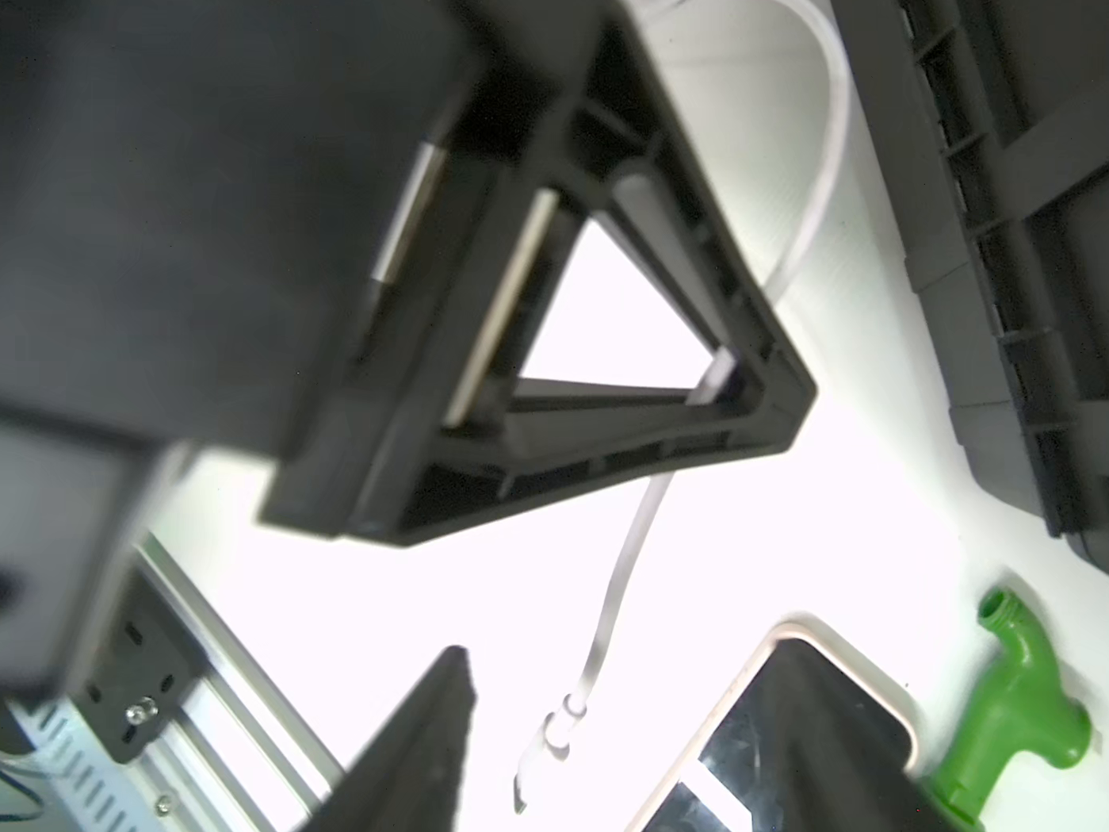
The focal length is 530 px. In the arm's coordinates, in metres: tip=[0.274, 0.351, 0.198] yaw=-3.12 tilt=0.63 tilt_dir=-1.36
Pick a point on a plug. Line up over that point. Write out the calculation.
Plug: at (553, 733)
Where the gripper would land: (668, 537)
Error right in the image ≈ -0.060 m
Error up in the image ≈ -0.093 m
Image right, in the arm's axes = (cos(yaw), sin(yaw)) = (cos(-3.12), sin(-3.12)) = (-1.000, -0.022)
Image up, in the arm's axes = (-sin(yaw), cos(yaw)) = (0.022, -1.000)
Move = error right × image right + error up × image up = -0.060 × (-1.000, -0.022) + (-0.093) × (0.022, -1.000) = (0.058, 0.094) m
New position = tip + move = (0.274, 0.351) + (0.058, 0.094) = (0.332, 0.445) m
Length of the move = √(0.058² + 0.094²) = 0.110 m
Lined up already (within 0.02 m)? 0.110 ≥ 0.02, so no
